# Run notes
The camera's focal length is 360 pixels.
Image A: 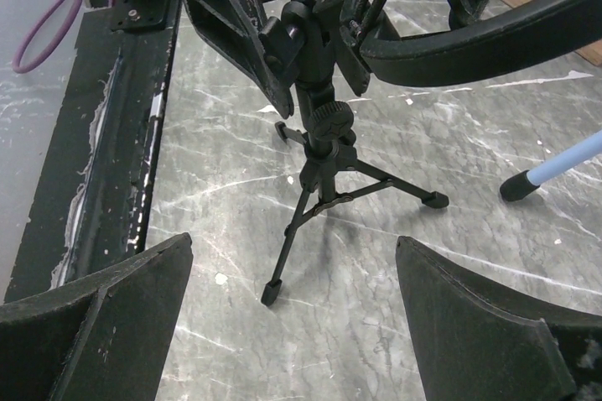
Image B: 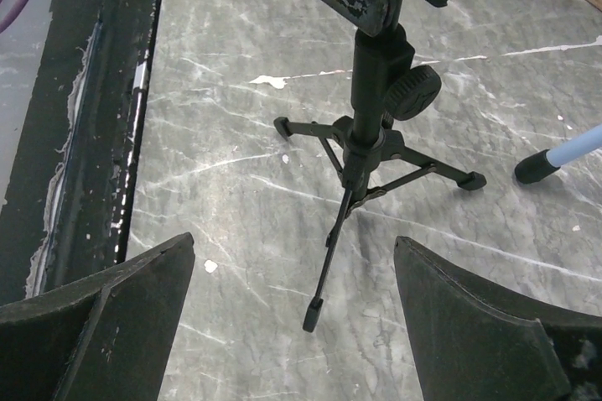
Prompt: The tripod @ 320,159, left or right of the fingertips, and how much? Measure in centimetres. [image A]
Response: Probably 1.5 centimeters to the right.

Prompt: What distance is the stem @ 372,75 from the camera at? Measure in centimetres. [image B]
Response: The depth is 14.8 centimeters.

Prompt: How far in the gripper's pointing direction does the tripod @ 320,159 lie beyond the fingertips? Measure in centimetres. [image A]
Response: About 8.6 centimeters, forward only.

